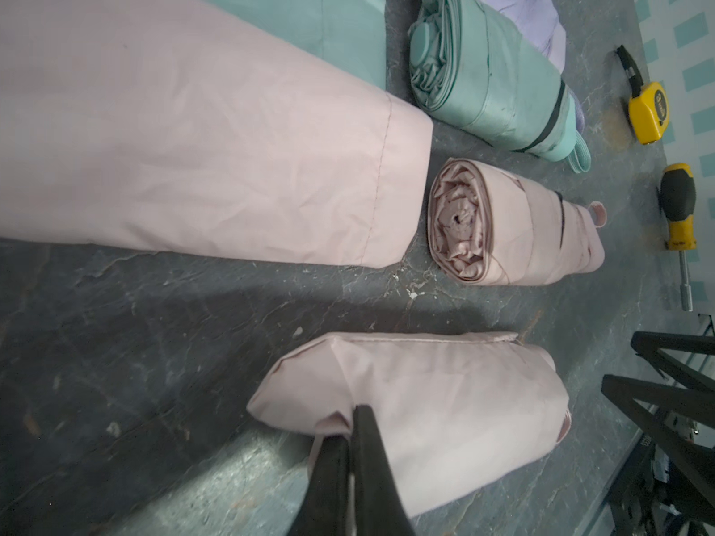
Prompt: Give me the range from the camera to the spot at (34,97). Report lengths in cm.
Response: 8.1

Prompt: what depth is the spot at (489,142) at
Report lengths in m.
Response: 0.212

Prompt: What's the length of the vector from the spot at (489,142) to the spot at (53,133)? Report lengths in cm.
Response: 22.7

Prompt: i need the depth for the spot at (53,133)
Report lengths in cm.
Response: 8.4

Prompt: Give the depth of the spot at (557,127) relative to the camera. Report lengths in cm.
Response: 22.1

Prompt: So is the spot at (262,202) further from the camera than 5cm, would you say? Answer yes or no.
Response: yes

